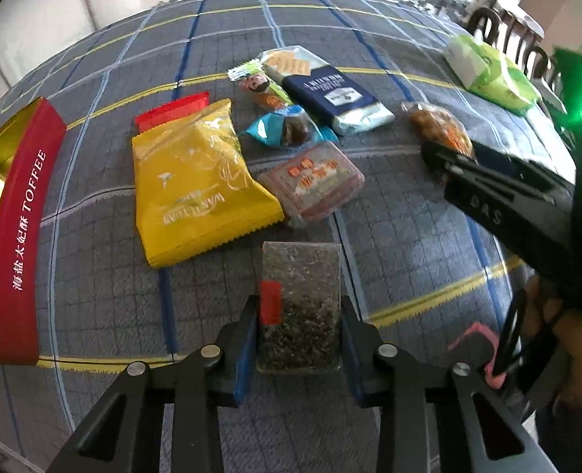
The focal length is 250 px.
What depth would a depth sensor at the camera report for the surface at [104, 369] in cm? No need to be exact. Answer: 10 centimeters.
Estimate depth: the surface at [382, 313]. Use cm. No need to be exact. Answer: 13 centimeters.
So how far away from us is the surface at [257, 386] in this picture in cm? No need to be exact. Answer: 11 centimeters.
What depth does the camera see the surface at [410, 90] at in cm? No need to be exact. Answer: 21 centimeters.
Find the distance between the surface at [463, 263] and the camera. Use cm. No need to be exact. Answer: 14 centimeters.
